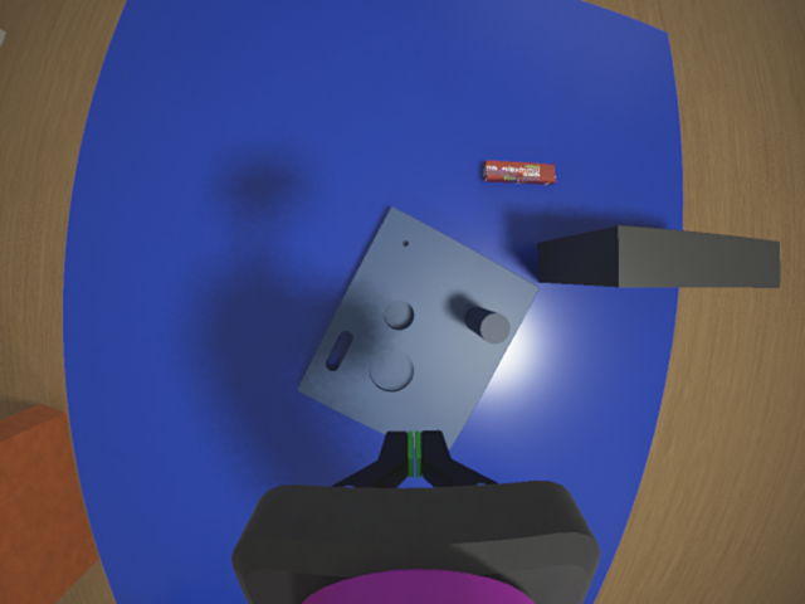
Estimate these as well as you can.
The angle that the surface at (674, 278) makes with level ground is 0 deg.
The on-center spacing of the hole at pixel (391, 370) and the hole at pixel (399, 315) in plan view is 42 millimeters.
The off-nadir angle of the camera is 4 deg.
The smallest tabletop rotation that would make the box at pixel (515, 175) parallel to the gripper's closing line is 0 deg.
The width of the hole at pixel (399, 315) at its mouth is 22 millimeters.
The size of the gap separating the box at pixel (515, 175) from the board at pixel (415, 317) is 54 millimeters.
